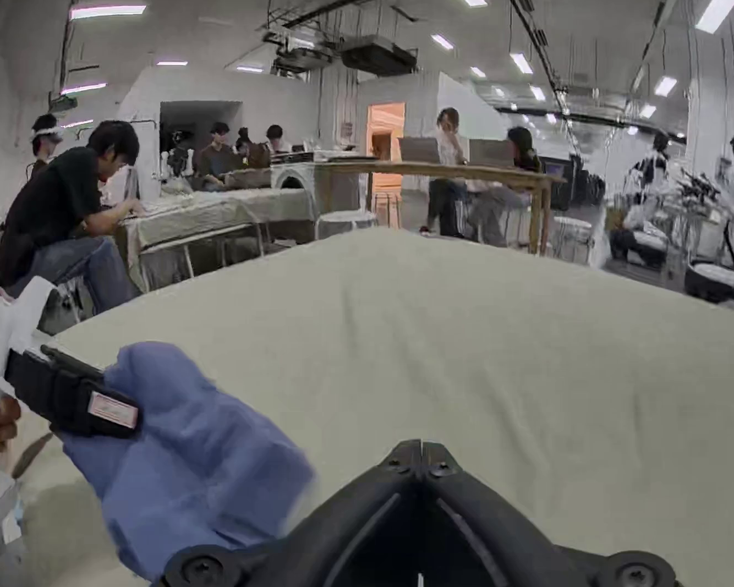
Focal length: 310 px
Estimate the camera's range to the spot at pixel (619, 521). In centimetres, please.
14.2 centimetres
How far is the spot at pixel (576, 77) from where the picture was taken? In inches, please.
211.0 inches
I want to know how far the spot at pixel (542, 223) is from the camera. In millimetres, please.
1929 millimetres
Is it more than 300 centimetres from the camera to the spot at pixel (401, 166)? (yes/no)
no
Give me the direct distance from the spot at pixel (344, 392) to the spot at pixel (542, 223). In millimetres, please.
2119 millimetres
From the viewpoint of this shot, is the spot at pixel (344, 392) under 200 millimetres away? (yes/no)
no
